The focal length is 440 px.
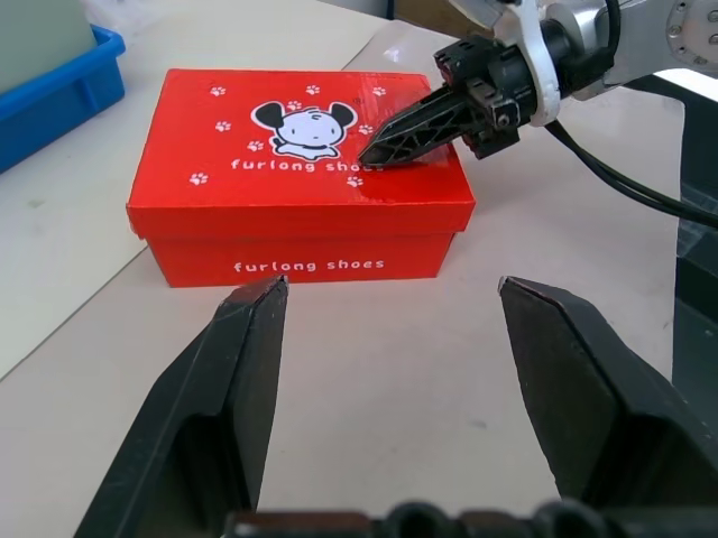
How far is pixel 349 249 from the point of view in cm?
29.1

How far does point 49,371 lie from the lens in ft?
0.877

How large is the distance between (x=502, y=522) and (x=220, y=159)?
26.3cm

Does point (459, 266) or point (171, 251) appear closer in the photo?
point (171, 251)

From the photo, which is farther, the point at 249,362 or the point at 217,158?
the point at 217,158

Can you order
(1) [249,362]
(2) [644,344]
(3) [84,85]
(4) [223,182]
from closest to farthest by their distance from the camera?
(1) [249,362] < (4) [223,182] < (2) [644,344] < (3) [84,85]

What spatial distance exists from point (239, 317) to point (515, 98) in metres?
0.221

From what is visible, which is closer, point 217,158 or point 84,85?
point 217,158

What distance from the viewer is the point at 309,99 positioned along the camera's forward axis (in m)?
0.320

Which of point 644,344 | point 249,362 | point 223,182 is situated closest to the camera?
point 249,362

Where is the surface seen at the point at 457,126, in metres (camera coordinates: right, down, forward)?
(0.060, -0.086, 0.263)

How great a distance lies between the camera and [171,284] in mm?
303

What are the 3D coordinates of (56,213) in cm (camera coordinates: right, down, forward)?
(-23.7, -4.6, 34.7)

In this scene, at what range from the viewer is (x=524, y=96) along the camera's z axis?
0.788 ft

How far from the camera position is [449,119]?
26.0cm

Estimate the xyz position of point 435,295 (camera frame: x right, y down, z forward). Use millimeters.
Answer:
(56, 17, 317)

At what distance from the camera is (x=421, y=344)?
0.958ft

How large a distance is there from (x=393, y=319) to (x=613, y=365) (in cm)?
23.8

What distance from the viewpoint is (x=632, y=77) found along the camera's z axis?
0.252m

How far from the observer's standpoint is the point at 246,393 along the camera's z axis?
67 mm

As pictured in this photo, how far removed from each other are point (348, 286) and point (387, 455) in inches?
4.65

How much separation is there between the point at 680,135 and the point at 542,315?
1.699 feet

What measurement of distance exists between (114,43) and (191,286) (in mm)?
272
